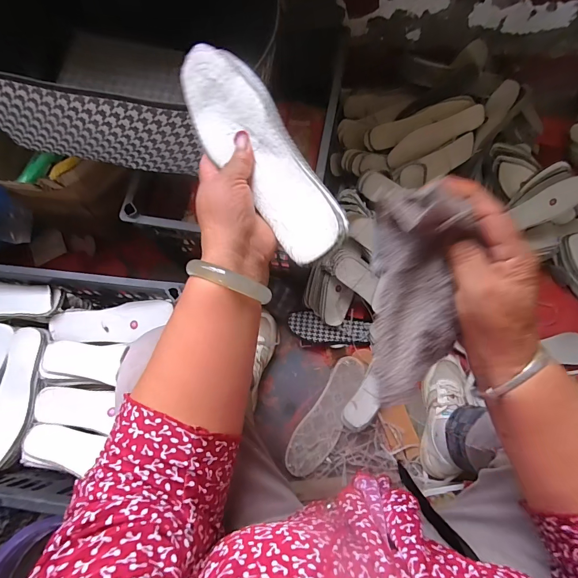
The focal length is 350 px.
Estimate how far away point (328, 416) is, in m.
0.744
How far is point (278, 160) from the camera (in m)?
0.307
